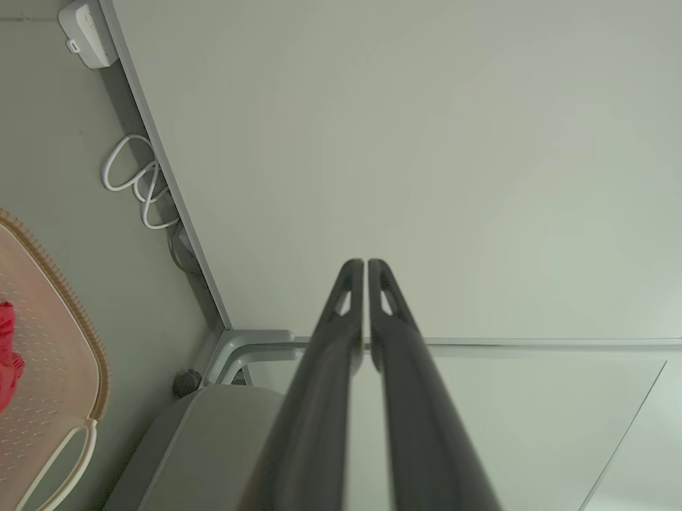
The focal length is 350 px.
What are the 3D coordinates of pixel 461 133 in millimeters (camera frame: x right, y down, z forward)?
(211, -216, 585)

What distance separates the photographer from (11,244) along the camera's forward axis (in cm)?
35.8

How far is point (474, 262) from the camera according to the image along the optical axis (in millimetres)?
738

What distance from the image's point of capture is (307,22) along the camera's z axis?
1.713 feet

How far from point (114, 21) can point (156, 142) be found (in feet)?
0.65

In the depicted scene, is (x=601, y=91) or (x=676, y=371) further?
(x=676, y=371)

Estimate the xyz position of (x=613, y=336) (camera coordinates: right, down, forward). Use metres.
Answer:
(0.691, 0.207, 0.807)

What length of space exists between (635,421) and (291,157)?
49.39 inches

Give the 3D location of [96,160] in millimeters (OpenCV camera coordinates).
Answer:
(-425, -166, 632)

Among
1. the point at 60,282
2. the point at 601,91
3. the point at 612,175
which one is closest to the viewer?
the point at 60,282

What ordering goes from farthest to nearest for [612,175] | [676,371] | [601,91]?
1. [676,371]
2. [612,175]
3. [601,91]

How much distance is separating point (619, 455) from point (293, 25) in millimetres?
1560

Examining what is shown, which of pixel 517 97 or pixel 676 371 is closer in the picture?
pixel 517 97

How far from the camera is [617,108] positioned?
518 millimetres

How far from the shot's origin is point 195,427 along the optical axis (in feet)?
2.15

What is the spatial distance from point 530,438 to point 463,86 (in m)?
1.13

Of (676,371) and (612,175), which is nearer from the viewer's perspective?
(612,175)

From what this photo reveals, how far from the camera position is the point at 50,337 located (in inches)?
17.08

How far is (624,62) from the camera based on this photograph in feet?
1.57

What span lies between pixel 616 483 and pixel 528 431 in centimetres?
54.0

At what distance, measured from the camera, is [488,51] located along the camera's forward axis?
507mm

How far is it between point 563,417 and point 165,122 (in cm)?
130.4

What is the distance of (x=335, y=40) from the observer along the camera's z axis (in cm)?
53.1
